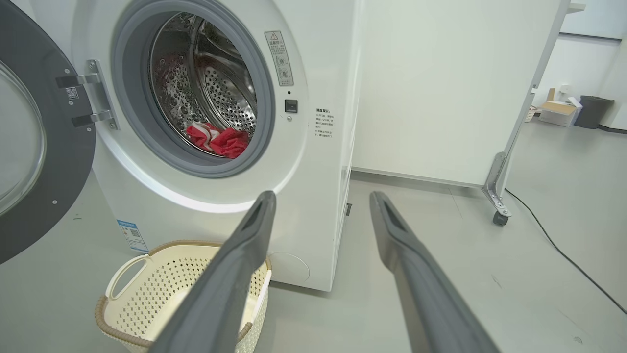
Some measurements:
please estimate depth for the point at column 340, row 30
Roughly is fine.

It's 0.30 m away.

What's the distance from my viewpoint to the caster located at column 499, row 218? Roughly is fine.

It's about 0.84 m away.

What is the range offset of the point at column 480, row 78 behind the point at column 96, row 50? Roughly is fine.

Close to 0.37 m.

